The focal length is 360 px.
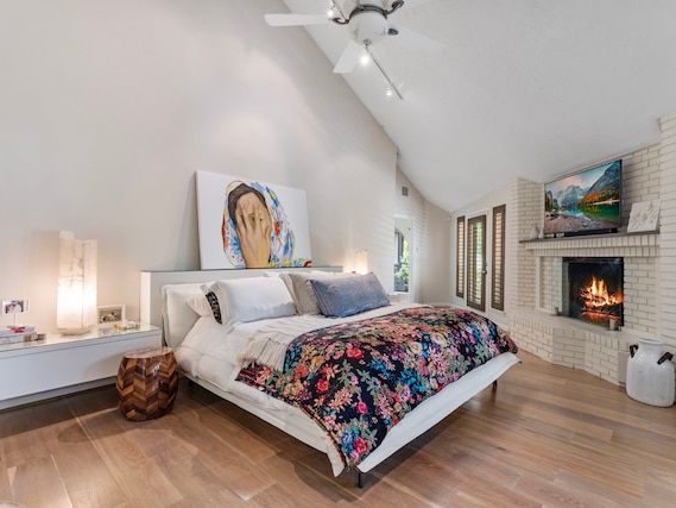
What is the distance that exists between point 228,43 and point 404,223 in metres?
4.77

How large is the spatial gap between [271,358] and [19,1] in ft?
10.4

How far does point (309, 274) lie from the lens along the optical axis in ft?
11.8

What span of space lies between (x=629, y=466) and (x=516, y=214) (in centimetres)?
361

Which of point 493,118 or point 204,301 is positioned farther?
point 493,118

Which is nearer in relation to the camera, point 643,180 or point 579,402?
point 579,402

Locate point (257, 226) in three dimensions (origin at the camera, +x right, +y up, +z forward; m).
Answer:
(-0.89, 0.30, 4.00)

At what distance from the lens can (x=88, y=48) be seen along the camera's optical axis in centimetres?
299

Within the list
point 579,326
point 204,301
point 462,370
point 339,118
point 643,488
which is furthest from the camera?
point 339,118

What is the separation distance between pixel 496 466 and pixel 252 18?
187 inches

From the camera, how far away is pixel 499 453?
2118 millimetres

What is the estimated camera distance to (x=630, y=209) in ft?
11.6

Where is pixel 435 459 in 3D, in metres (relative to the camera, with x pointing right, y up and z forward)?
(0.56, -1.17, 2.06)

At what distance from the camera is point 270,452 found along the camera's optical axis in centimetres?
212

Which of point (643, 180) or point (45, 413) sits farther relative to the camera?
point (643, 180)

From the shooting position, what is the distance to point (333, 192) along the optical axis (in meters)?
4.97

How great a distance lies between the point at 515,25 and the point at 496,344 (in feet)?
8.65

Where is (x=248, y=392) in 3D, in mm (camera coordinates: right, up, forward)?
(-558, -865, 2288)

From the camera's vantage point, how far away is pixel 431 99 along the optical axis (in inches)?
175

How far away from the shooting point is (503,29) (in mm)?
3075

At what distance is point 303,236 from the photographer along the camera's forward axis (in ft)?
14.6

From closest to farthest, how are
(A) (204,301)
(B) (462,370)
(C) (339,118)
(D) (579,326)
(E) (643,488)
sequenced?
(E) (643,488) → (B) (462,370) → (A) (204,301) → (D) (579,326) → (C) (339,118)

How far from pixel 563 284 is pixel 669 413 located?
1940mm
